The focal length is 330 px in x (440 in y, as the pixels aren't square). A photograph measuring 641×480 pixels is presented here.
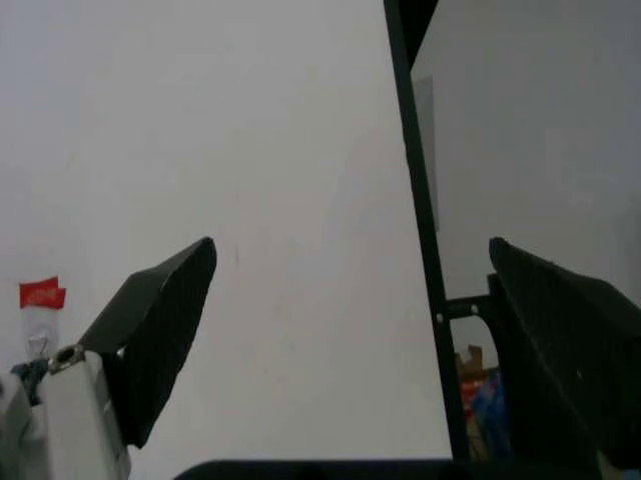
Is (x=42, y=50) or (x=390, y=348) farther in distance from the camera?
(x=42, y=50)

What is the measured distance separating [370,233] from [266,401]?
0.679 ft

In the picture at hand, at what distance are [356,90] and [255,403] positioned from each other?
34.0 cm

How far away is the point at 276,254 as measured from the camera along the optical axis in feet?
1.396

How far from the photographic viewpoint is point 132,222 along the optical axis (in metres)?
0.429

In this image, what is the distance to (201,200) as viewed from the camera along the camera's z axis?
433 mm

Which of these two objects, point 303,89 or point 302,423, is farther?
point 303,89

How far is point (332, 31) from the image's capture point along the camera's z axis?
0.465 m

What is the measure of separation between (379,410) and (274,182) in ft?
0.845

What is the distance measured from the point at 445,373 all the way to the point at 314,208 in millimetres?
231

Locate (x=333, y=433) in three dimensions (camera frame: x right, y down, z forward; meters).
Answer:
(0.019, 0.176, 0.399)

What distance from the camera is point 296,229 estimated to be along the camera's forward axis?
0.430 meters

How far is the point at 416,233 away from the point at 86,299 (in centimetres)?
43.4

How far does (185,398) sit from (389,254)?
29.2 cm

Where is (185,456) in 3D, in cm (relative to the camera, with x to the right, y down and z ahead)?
(-16.1, 19.5, 39.3)

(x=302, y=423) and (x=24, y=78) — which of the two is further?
(x=24, y=78)

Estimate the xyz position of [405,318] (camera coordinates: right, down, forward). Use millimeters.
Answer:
(112, 73, 418)

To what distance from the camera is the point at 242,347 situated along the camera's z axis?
410 millimetres

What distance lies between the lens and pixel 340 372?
408 mm

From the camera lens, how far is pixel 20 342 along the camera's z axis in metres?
0.408

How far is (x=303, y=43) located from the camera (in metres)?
0.463
